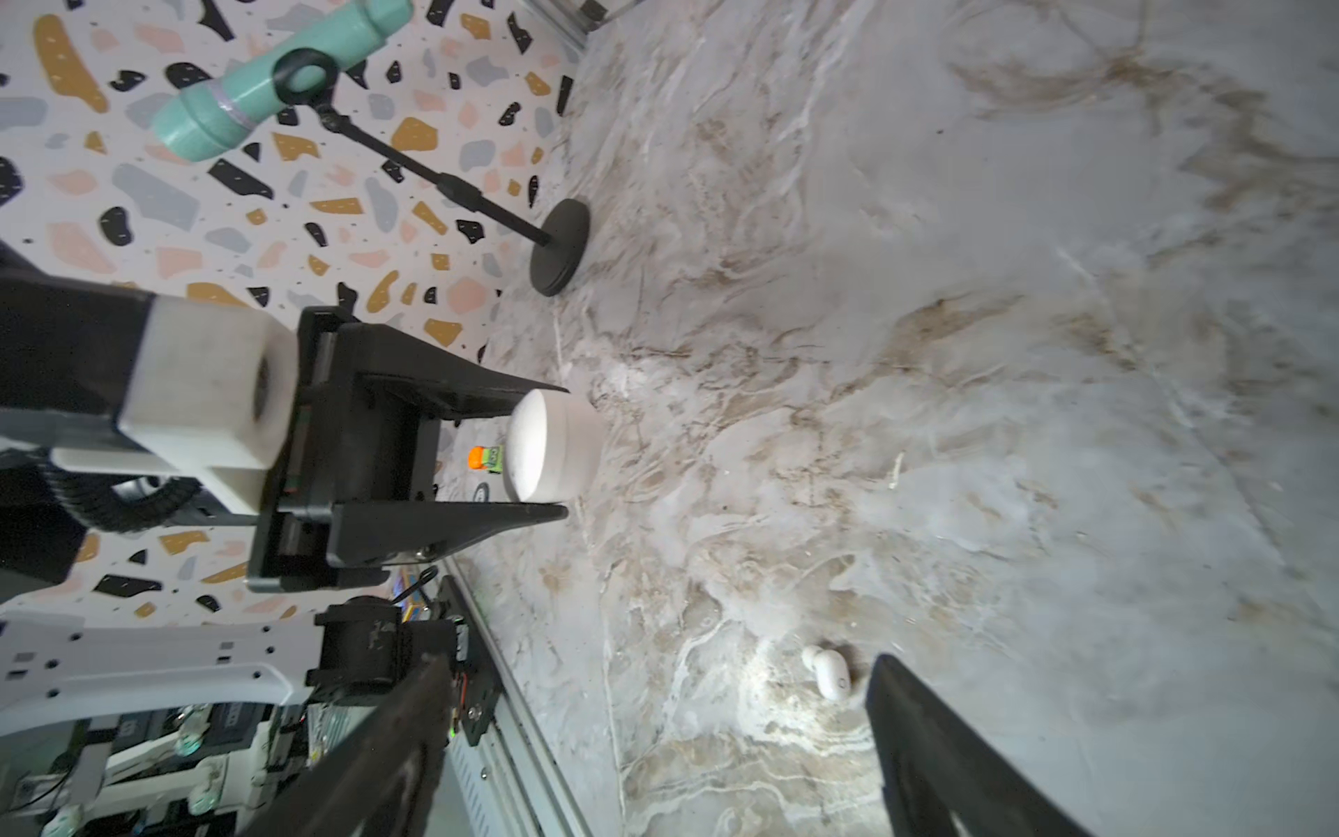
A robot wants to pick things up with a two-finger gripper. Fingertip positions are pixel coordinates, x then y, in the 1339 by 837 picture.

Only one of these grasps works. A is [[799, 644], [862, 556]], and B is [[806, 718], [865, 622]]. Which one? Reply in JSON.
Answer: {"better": "B", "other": "slips"}

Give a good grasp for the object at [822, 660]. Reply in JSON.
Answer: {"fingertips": [[809, 691], [858, 642]]}

